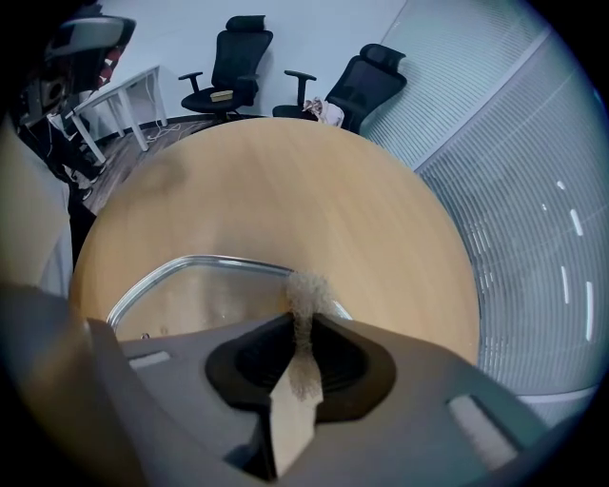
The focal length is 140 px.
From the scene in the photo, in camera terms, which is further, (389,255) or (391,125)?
(391,125)

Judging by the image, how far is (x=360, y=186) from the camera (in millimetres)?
247

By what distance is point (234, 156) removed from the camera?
18.6cm

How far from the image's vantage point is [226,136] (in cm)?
19.8

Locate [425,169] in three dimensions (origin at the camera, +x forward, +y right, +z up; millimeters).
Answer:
(551, 596, 368)

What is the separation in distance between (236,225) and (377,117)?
1.246 m

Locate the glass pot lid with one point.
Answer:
[181,295]

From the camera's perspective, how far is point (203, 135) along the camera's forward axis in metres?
0.184

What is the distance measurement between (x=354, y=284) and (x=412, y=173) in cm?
45.2

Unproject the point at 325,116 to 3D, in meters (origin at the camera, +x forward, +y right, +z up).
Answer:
(0.788, 0.131, 0.864)

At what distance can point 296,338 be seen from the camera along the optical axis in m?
0.097

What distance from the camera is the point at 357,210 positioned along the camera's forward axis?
8.65 inches

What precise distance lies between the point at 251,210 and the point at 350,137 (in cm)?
34.3

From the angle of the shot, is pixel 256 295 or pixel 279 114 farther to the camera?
pixel 279 114

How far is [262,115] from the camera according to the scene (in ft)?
4.125

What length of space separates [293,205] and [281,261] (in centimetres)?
7.6

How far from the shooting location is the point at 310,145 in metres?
0.251

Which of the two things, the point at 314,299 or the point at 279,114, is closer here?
the point at 314,299
